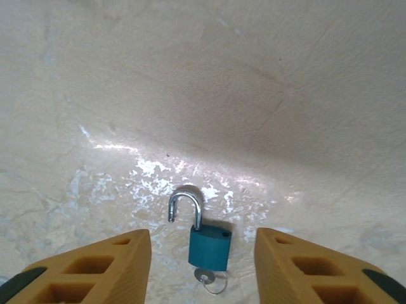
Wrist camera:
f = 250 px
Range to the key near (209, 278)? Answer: 6.3 in
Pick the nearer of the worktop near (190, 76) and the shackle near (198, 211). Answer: the worktop
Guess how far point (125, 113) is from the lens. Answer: 5.5 in
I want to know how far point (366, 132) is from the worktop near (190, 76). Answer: 3.6 in
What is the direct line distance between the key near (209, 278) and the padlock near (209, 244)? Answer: 1.3 in
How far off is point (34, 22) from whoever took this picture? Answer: 5.2 in
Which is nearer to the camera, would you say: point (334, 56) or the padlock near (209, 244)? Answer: point (334, 56)
